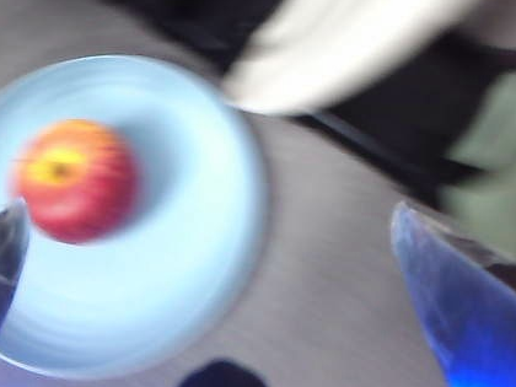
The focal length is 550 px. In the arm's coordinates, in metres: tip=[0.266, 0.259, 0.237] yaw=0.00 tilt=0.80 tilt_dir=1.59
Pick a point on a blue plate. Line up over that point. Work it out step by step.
Blue plate: at (107, 307)
Going straight down, the gripper lands at: (215, 307)
Offset right in the image ≈ -0.065 m
Offset up in the image ≈ -0.001 m
Image right, in the arm's axes = (cos(yaw), sin(yaw)) = (cos(0.00), sin(0.00)) = (1.000, 0.000)
Image up, in the arm's axes = (-sin(yaw), cos(yaw)) = (0.000, 1.000)
Move = offset right * image right + offset up * image up = -0.065 * (1.000, 0.000) + (-0.001) * (0.000, 1.000) = (-0.065, -0.001) m
Target = tip + move = (0.266, 0.259) + (-0.065, -0.001) = (0.201, 0.258) m
Distance to move = sqrt((-0.065)^2 + (-0.001)^2) = 0.065 m
Already lined up (within 0.02 m)? 0.065 >= 0.02, so no
